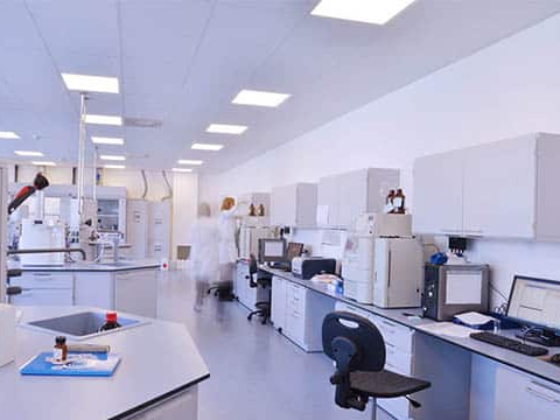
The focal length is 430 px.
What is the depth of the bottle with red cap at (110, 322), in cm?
220.9
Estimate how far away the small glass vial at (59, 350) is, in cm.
160.3
